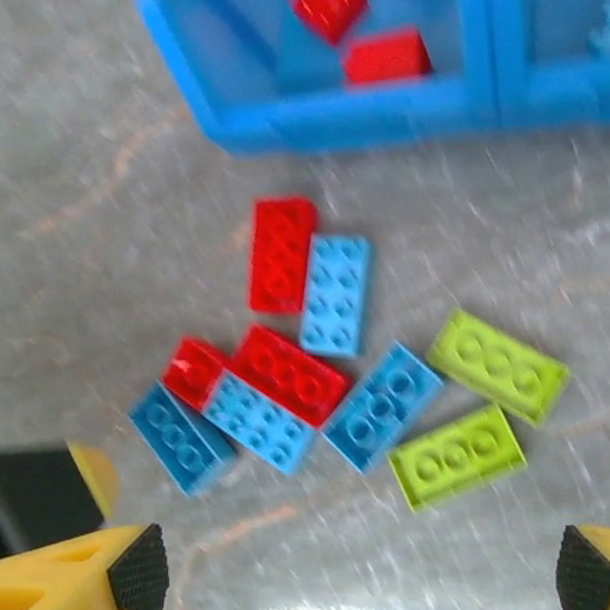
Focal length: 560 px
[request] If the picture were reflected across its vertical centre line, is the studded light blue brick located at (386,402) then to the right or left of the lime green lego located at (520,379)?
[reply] right
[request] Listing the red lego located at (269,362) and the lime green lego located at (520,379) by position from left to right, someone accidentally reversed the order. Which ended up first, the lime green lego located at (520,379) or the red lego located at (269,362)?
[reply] the lime green lego
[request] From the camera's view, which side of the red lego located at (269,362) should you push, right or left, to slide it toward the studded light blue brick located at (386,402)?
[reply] left
